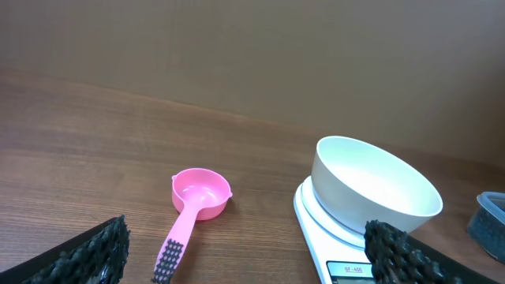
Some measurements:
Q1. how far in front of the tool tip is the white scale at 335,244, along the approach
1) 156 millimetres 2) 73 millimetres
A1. 1

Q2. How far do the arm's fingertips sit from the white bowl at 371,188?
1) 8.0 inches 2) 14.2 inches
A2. 2

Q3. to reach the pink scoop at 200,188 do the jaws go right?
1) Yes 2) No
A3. 2

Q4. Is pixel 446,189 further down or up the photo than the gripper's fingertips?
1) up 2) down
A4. 1

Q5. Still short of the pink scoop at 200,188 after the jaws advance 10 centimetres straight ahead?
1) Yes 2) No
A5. 1

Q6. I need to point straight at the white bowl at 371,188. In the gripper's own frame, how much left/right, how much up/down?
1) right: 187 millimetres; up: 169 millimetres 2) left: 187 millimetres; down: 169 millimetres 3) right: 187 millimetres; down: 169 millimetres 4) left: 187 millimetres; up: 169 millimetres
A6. 3

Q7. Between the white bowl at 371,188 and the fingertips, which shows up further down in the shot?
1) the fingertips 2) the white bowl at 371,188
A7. 1

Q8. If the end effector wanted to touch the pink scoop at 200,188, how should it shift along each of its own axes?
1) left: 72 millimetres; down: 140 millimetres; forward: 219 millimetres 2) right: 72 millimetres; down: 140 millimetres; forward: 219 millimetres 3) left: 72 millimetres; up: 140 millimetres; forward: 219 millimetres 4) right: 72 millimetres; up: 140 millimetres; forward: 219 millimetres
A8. 1

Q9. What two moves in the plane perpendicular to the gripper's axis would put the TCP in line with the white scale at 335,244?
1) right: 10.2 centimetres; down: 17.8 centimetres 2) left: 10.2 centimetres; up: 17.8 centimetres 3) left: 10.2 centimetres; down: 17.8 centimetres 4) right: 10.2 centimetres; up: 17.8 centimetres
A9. 1

